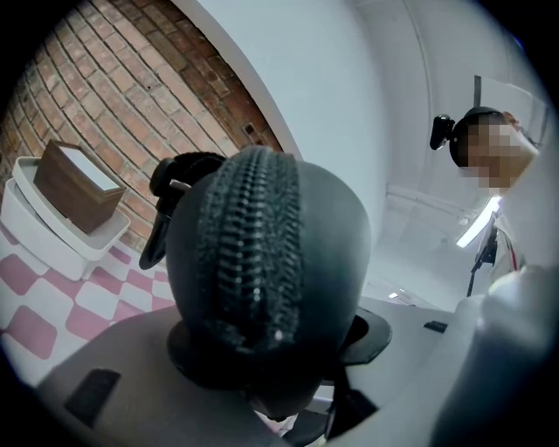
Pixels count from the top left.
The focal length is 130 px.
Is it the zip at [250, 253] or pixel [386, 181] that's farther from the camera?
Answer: I'd go with pixel [386, 181].
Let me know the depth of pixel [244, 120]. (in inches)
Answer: Its depth is about 16.1 inches.
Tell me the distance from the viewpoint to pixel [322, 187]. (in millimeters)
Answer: Its depth is about 76 millimeters.
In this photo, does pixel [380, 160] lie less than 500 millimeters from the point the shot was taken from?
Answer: No.
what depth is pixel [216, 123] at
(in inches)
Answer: It's about 14.2 inches away.
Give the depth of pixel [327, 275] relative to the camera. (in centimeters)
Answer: Roughly 6.4 centimeters.
